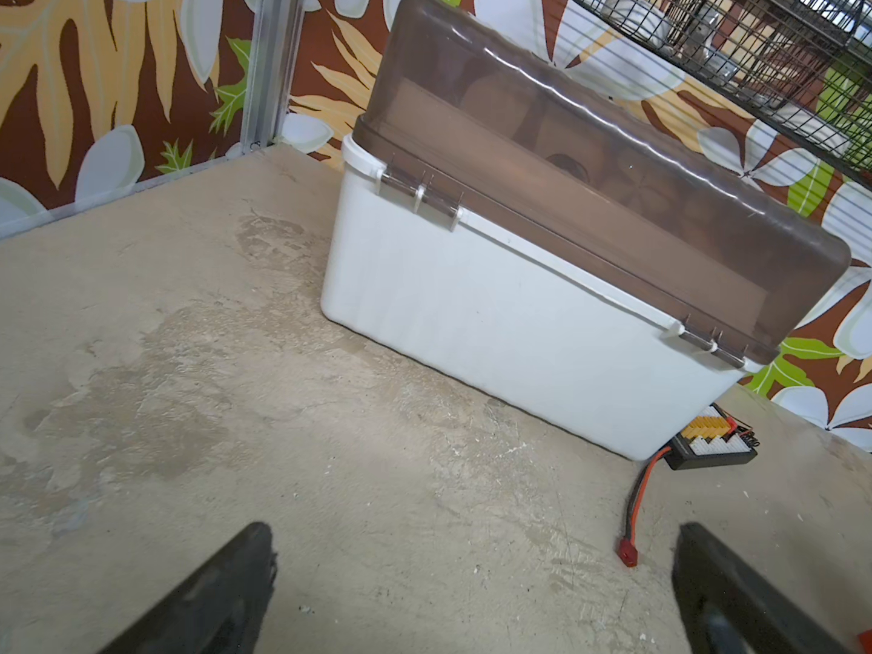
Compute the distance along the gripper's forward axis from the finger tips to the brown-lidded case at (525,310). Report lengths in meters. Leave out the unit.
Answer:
0.199
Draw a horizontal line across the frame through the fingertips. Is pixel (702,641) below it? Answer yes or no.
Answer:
Yes.
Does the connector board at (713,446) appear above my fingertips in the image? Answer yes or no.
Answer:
Yes.
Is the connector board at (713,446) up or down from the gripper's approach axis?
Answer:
down
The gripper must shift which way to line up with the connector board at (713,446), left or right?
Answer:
right
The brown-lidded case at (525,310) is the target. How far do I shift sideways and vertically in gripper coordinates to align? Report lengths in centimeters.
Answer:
4.0 right / 3.8 down
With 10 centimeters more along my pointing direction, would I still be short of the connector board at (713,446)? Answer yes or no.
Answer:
Yes.
